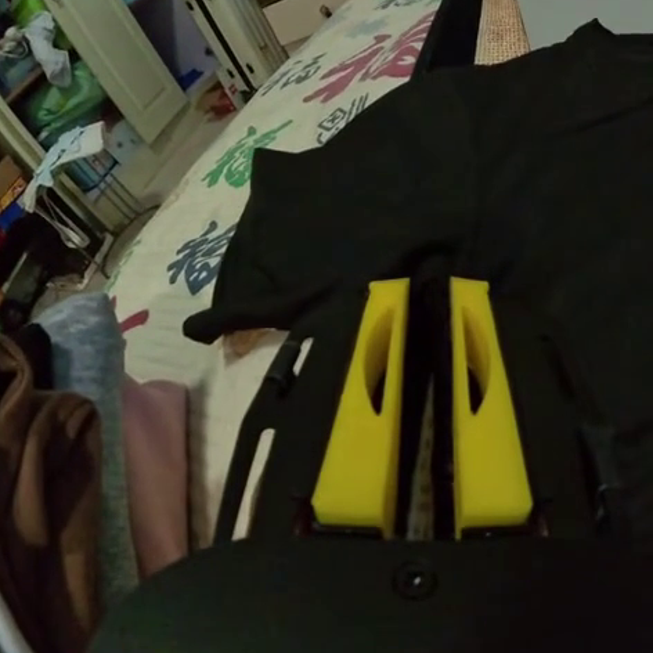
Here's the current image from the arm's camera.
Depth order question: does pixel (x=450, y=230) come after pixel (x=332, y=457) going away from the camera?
Yep
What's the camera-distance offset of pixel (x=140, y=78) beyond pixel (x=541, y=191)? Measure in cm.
150.9 cm
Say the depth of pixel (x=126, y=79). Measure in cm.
160.7 cm
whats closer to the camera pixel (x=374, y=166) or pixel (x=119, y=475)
Pixel (x=119, y=475)
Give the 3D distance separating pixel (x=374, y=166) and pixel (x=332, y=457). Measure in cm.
21.0 cm
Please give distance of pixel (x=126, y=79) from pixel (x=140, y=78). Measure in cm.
9.4 cm
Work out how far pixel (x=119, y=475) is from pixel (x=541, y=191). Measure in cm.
24.2 cm
